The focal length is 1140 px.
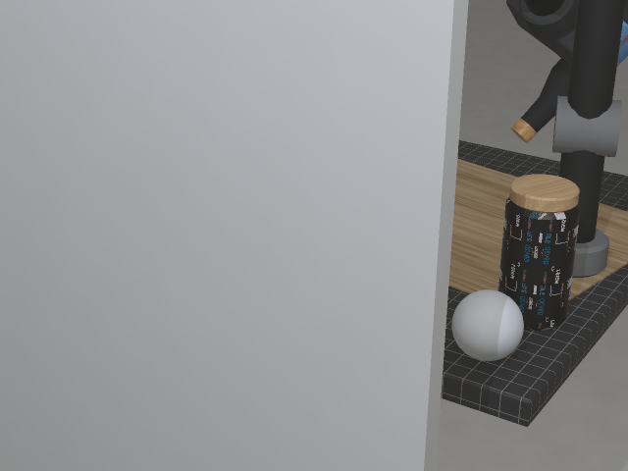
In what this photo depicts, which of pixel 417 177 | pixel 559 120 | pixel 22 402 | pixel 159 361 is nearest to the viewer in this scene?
pixel 417 177

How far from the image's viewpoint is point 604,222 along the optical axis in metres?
1.363

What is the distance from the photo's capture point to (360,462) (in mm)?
822

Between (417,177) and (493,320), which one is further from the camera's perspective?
(493,320)

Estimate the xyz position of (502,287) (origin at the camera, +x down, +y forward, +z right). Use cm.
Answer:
(5.2, 112.1, 18.6)

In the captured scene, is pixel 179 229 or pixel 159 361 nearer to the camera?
pixel 179 229

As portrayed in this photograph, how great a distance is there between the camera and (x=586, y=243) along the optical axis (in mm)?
1224

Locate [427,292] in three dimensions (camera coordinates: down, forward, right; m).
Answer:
(0.037, 0.737, 0.073)

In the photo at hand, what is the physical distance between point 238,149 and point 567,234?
42.0 cm

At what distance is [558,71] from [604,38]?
338 mm

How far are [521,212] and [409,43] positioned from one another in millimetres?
429

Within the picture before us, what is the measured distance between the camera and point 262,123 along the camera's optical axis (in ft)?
2.499

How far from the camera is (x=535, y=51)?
430.2cm

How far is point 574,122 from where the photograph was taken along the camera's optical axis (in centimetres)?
116.6

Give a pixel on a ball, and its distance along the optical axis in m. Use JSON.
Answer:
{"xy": [488, 325], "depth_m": 1.032}

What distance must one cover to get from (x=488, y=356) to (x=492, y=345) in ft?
0.049

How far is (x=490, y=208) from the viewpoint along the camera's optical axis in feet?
4.583

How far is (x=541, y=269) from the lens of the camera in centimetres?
108.6
